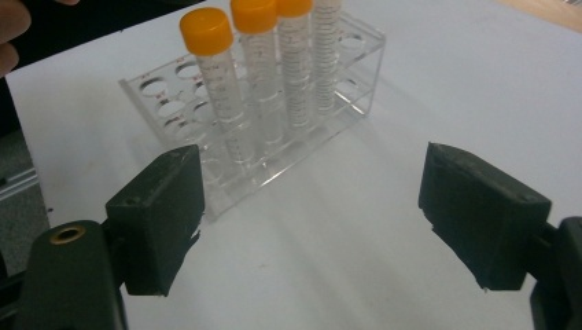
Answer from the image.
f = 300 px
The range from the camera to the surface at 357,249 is 19 centimetres.
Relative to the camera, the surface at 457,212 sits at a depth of 8 centimetres.
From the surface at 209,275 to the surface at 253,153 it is 8 centimetres.
